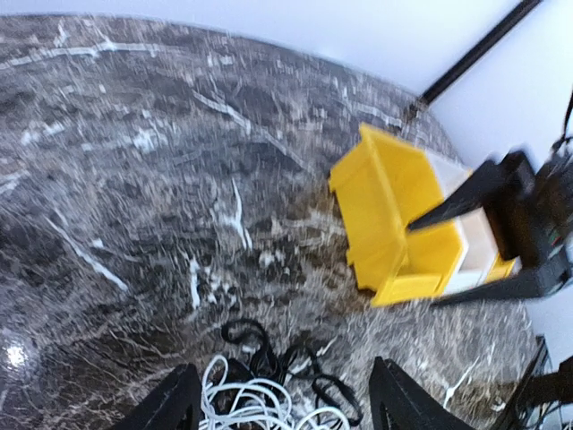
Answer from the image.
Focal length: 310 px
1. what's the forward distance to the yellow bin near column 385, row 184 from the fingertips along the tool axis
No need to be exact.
20 centimeters.
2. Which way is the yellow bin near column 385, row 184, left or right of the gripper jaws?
Right.
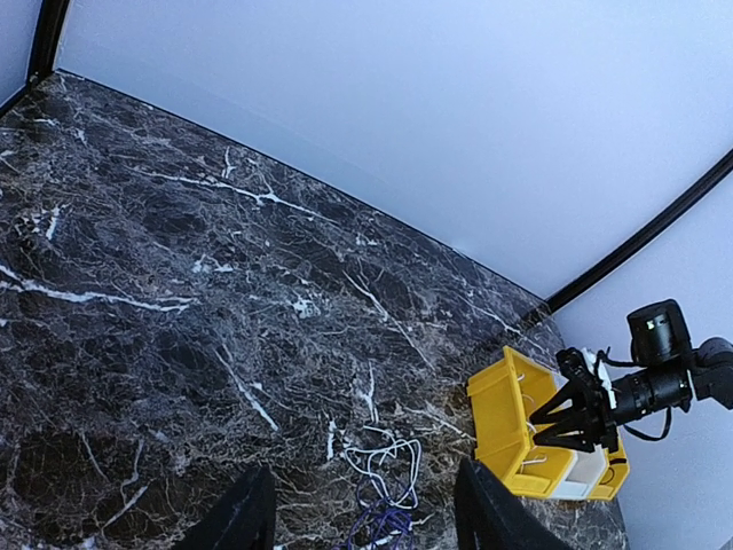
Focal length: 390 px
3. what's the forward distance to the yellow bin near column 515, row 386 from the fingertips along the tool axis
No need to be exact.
28 centimeters.
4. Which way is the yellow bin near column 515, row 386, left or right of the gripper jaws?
Right.
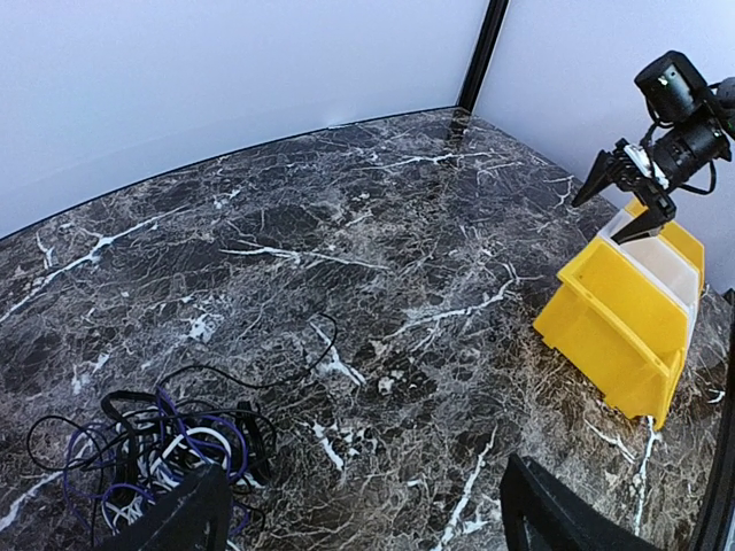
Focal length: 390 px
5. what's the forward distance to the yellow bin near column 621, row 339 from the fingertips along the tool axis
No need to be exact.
19 centimeters.
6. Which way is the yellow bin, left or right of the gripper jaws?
Right.
